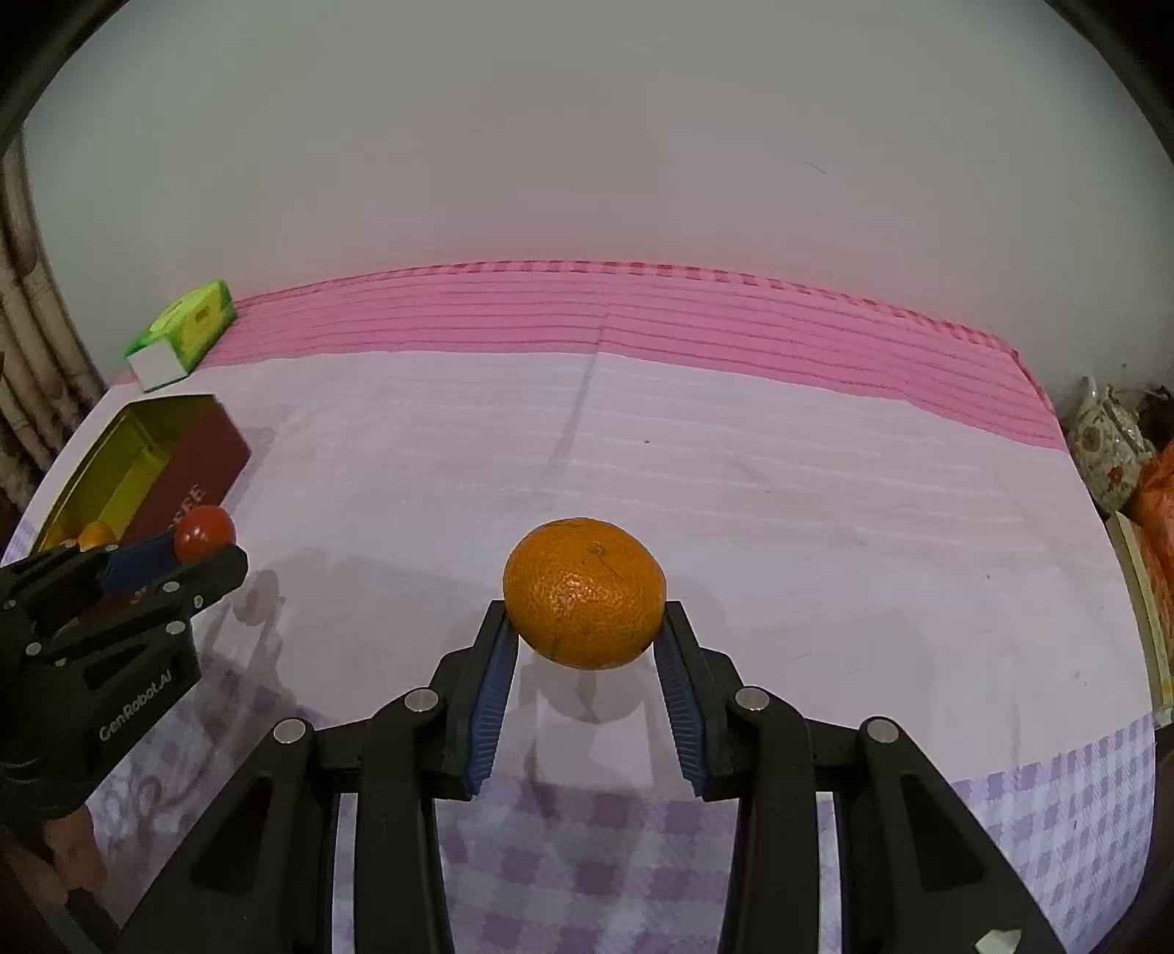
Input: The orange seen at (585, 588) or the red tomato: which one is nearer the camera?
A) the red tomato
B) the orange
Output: B)
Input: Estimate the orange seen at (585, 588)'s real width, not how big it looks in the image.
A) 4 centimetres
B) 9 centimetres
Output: A)
